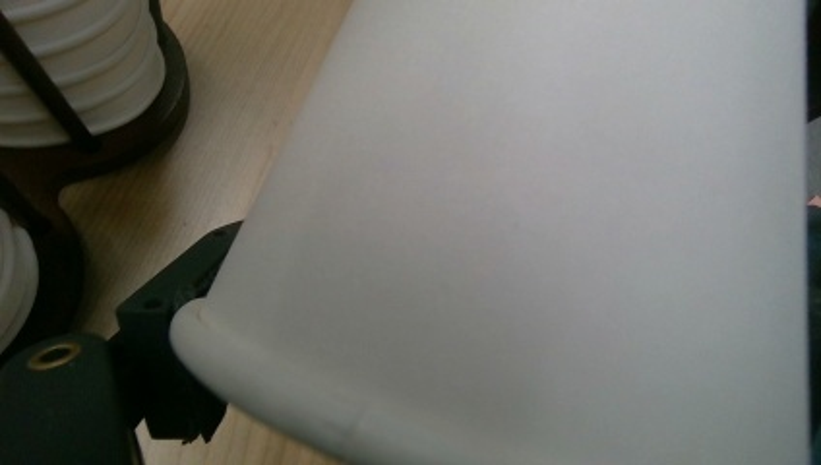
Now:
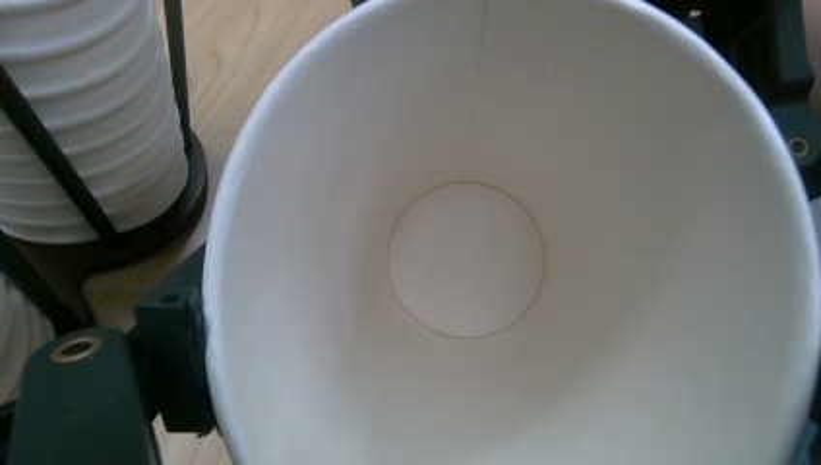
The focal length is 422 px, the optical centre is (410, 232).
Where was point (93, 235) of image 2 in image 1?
[64, 137]
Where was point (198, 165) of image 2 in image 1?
[176, 61]
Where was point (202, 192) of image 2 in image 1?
[183, 94]
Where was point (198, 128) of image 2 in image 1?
[172, 21]
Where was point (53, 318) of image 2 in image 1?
[27, 226]
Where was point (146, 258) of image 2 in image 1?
[128, 166]
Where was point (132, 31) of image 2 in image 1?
out of view
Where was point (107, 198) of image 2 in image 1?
[72, 88]
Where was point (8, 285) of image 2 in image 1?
out of view
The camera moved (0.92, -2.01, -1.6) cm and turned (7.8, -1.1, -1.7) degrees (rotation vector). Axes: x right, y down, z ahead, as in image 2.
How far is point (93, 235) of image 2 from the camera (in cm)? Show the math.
In image 1: (64, 137)
Lens distortion: small
With the camera's turn undone = (64, 137) rotated by (-7.8, 1.1, 1.7) degrees = (87, 187)
Disparity in y = 187 - 235 = -48 px
Pixels from centre = 187 - 232 = -45 px
Depth = (focal length · move down - pixels from centre · move ahead) / disparity = (422 · (-2.01) - (-45) · (-1.6)) / (-48) = (-848.22 - 72) / (-48) = -920.22 / (-48) = 19.2 cm
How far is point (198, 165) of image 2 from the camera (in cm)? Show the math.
In image 1: (176, 61)
Lens distortion: small
With the camera's turn undone = (176, 61) rotated by (-7.8, 1.1, 1.7) degrees = (201, 120)
Disparity in y = 120 - 165 = -45 px
Pixels from centre = 120 - 232 = -112 px
Depth = (focal length · move down - pixels from centre · move ahead) / disparity = (422 · (-2.01) - (-112) · (-1.6)) / (-45) = (-848.22 - 179.2) / (-45) = -1027.42 / (-45) = 22.8 cm
